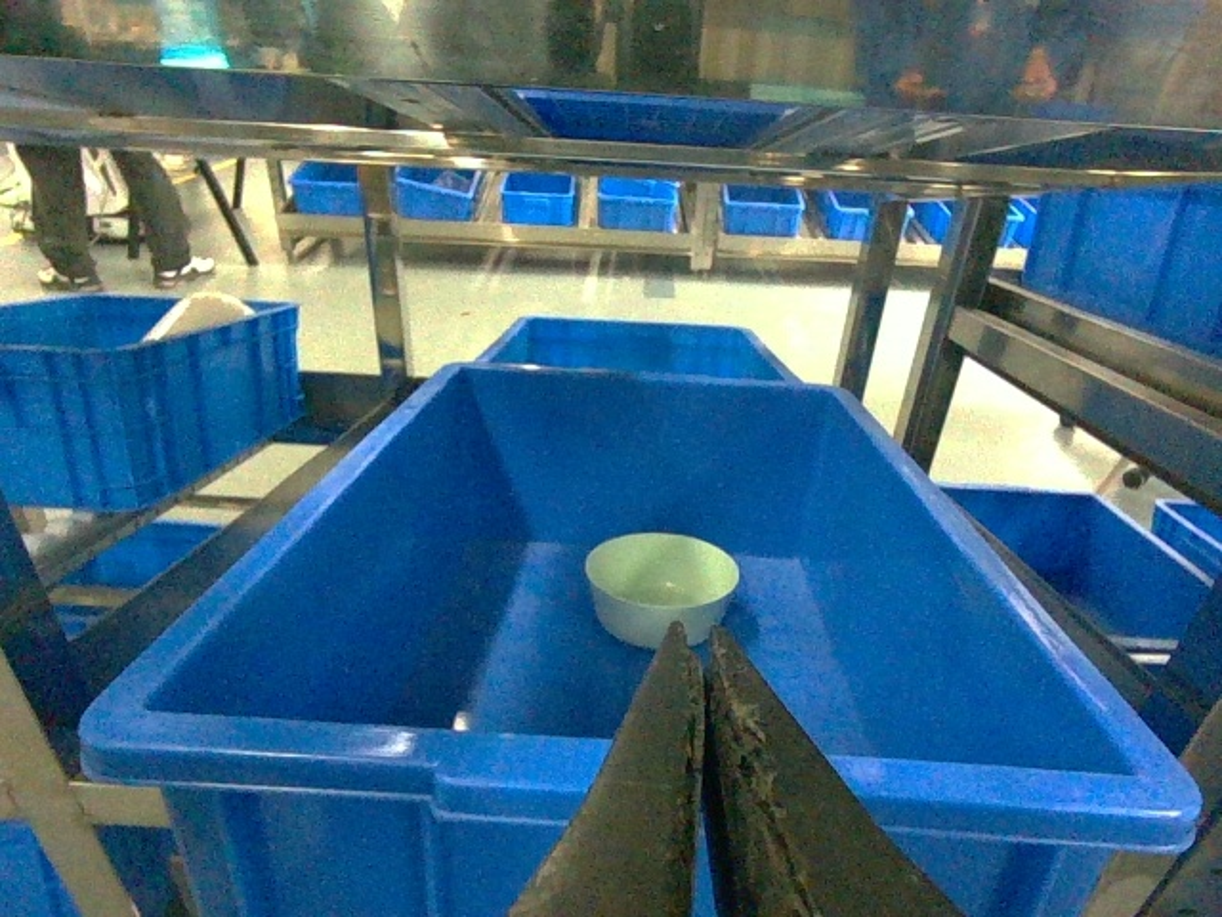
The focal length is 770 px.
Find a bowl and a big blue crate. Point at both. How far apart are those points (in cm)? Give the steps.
Bowl: at (652, 577), depth ~ 63.7 cm
Big blue crate: at (503, 457), depth ~ 69.6 cm
Difference in the image plane ~ 16.6 cm
Depth difference = 69.6 - 63.7 = 5.9 cm
Distance = sqrt(difference in the image plane**2 + depth difference**2) = sqrt(16.6**2 + 5.9**2) = 17.6 cm
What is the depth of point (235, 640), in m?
0.292
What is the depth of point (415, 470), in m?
0.530
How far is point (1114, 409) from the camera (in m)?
0.663
